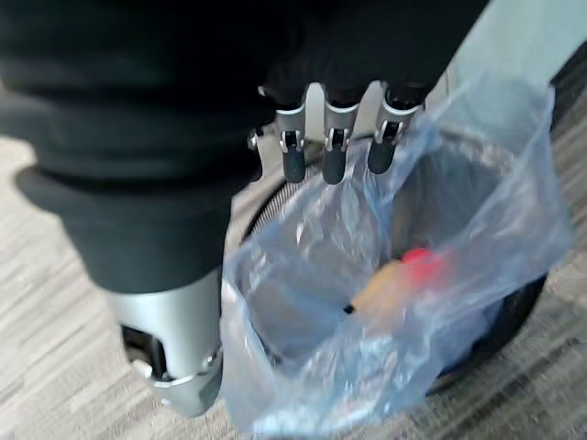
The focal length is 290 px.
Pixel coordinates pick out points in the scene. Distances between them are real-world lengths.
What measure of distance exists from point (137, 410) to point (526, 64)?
29.74 inches

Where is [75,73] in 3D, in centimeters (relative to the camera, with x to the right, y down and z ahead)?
(-2.6, -2.1, 3.7)

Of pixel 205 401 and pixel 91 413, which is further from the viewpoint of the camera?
pixel 91 413

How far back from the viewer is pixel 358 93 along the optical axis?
126mm

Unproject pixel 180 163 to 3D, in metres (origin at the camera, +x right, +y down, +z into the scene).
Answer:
(-0.017, -0.012, 0.050)

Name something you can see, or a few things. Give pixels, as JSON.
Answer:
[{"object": "red cap", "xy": [419, 262]}, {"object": "bag", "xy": [476, 183]}]

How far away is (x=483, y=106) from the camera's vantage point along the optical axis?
217 millimetres

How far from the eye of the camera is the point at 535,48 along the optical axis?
28.1 centimetres

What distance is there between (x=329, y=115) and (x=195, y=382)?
129mm

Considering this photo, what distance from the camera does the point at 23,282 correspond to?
93.2 centimetres

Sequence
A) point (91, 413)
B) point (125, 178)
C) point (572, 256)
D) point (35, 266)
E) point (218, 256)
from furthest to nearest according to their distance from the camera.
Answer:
point (35, 266) > point (91, 413) > point (572, 256) > point (218, 256) > point (125, 178)

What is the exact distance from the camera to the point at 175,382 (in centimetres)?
8.1

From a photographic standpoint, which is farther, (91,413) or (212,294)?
(91,413)

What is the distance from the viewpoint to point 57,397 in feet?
2.078

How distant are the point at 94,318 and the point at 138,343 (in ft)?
2.580

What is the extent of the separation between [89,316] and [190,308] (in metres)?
0.820

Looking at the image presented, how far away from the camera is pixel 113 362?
619 millimetres

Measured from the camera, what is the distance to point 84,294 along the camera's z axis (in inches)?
30.63
